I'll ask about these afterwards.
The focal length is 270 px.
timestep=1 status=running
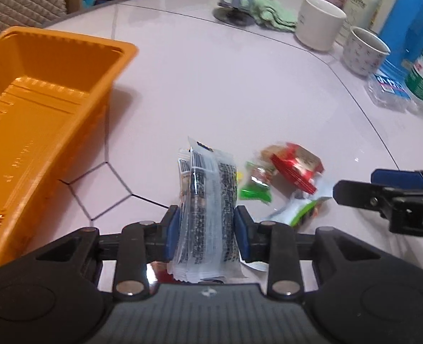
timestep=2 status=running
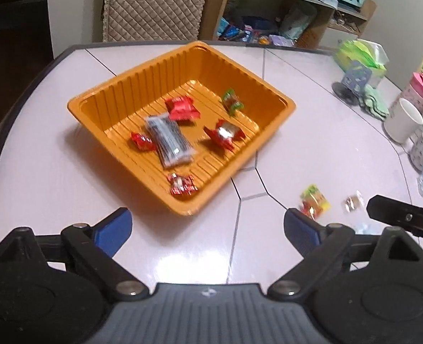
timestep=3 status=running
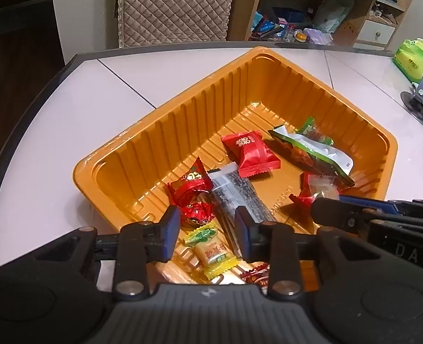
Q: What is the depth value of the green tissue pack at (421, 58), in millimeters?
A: 458 millimeters
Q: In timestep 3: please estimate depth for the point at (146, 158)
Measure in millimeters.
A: 231 millimeters
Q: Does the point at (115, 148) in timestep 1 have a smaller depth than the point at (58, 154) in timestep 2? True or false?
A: True
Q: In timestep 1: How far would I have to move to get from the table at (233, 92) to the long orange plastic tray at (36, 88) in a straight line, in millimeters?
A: 264 millimeters
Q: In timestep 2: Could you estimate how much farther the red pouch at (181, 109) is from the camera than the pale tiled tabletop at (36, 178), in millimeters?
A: 89 millimeters
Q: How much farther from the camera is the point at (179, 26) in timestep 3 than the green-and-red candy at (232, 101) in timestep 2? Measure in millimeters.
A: 471 millimeters
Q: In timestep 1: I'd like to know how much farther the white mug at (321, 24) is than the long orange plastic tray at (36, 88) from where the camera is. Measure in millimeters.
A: 108 millimeters
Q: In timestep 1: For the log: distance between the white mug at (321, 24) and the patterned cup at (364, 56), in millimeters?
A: 96 millimeters
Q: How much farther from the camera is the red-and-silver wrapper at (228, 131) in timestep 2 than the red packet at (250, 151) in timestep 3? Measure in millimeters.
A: 114 millimeters
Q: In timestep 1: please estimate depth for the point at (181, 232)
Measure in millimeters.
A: 140 millimeters
